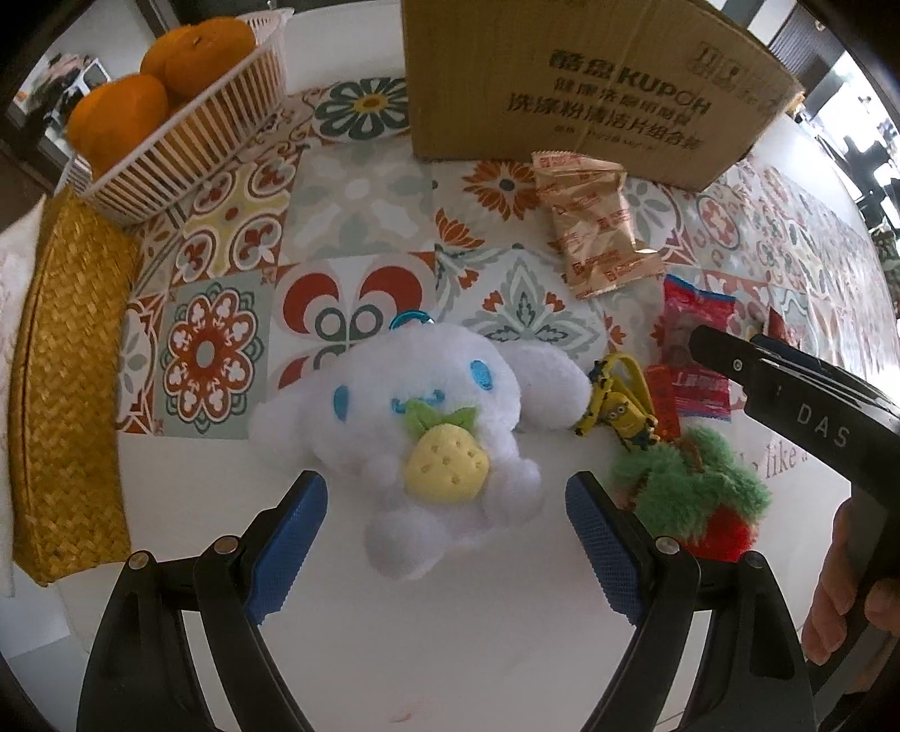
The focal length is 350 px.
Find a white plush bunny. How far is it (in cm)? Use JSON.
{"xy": [417, 413], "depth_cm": 10.8}
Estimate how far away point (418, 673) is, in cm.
14.5
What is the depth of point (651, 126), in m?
0.14
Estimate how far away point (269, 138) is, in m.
0.19
